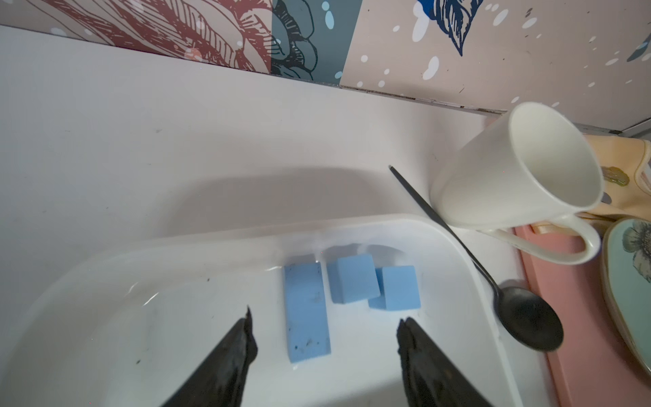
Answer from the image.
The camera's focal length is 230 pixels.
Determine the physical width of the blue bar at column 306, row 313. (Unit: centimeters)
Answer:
3.0 cm
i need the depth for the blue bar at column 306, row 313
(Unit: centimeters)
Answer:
16.5 cm
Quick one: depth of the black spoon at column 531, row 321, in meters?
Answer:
0.209 m
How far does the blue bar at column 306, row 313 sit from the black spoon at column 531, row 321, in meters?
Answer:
0.209 m
